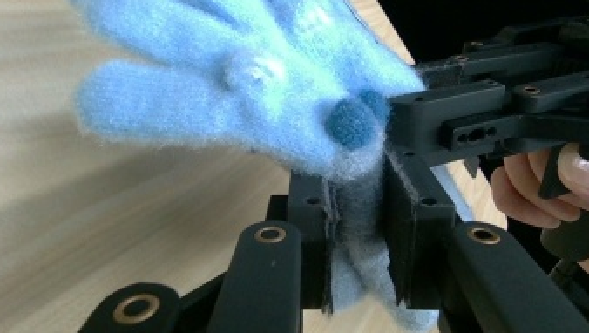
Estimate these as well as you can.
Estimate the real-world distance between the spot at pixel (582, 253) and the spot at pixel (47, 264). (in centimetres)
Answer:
It comes to 21.9 centimetres.
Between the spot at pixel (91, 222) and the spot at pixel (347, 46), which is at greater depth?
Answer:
The spot at pixel (91, 222) is farther.
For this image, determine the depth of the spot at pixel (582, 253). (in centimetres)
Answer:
Around 17.0 centimetres.
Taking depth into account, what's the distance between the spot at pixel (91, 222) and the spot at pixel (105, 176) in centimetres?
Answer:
About 1.8 centimetres.
